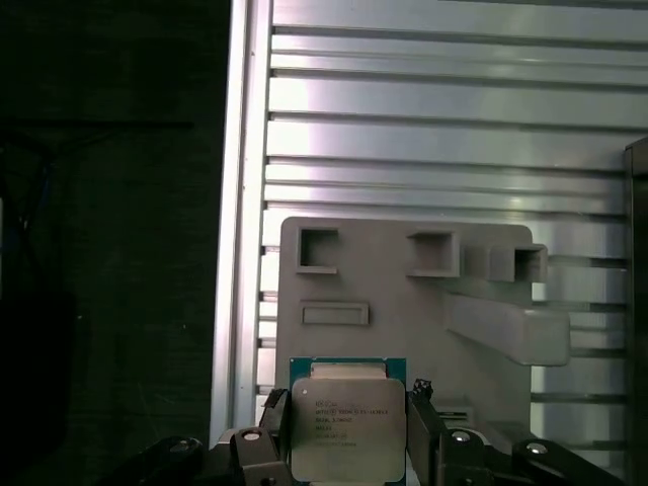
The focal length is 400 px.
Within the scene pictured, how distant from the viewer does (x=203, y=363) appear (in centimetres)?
115.9

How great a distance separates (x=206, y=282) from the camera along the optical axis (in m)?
1.175

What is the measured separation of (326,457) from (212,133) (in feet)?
3.865

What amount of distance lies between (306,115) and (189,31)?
1080 mm

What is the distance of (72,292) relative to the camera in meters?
1.171

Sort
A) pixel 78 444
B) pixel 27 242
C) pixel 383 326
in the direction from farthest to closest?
1. pixel 78 444
2. pixel 27 242
3. pixel 383 326

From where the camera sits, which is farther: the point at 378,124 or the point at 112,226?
the point at 112,226

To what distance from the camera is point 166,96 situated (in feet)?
3.936

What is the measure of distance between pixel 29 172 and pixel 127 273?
0.389 m

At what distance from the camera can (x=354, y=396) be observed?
0.491 feet

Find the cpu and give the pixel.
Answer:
(346, 419)

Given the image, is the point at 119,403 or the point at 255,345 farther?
the point at 119,403

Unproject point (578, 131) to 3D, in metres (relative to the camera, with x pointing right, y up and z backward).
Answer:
(0.231, 0.106, -0.358)

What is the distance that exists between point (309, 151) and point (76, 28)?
127.4cm

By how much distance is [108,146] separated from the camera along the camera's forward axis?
46.94 inches

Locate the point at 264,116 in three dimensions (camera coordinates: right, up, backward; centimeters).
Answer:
(-5.1, 11.6, -35.4)

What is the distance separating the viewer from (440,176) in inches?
14.00

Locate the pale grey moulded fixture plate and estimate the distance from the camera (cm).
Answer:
(405, 305), 34.1 cm

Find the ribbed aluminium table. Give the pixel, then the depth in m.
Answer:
[425, 122], 0.358 m

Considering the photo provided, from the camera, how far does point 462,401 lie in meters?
0.334
